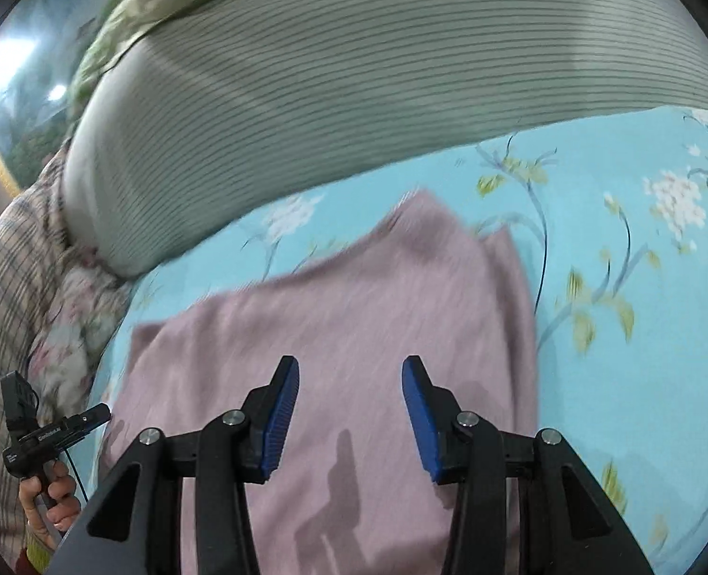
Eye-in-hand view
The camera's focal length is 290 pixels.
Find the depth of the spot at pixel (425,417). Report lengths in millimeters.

83

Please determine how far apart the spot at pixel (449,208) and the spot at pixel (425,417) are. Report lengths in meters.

0.213

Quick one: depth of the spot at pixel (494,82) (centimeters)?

24.7

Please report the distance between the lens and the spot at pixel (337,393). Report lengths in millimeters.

175

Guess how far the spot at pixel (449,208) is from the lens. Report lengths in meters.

0.251

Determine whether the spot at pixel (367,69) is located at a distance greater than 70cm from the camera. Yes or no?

No

